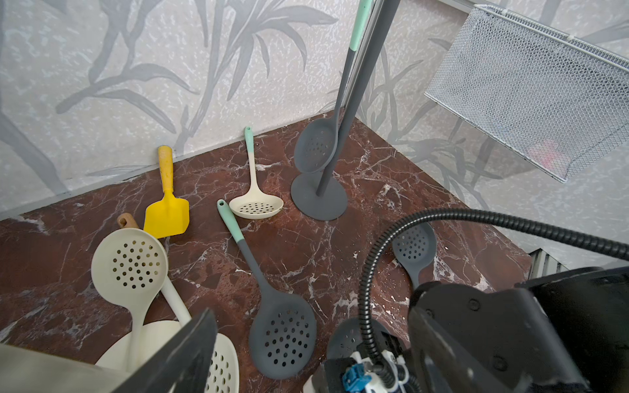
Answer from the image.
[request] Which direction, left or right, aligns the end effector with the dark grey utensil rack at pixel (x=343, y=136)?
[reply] right
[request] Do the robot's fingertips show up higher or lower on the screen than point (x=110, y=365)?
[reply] higher
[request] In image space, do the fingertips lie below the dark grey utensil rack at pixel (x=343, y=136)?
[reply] yes
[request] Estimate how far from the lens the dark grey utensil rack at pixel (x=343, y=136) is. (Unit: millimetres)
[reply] 401 mm
